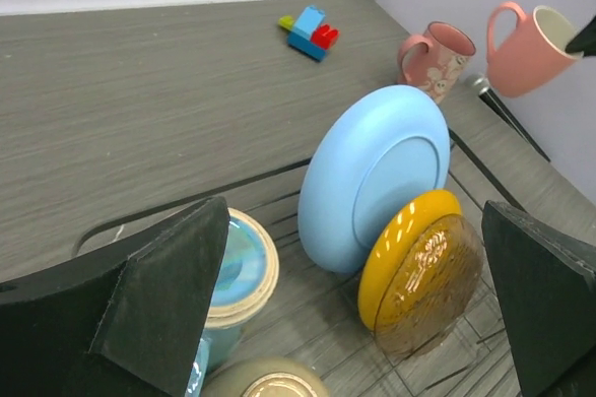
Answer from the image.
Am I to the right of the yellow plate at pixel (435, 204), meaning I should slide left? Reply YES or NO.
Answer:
NO.
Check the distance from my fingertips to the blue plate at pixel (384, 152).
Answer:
Distance is 23.3 centimetres.
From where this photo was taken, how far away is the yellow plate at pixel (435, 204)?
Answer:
Looks like 39.8 centimetres.
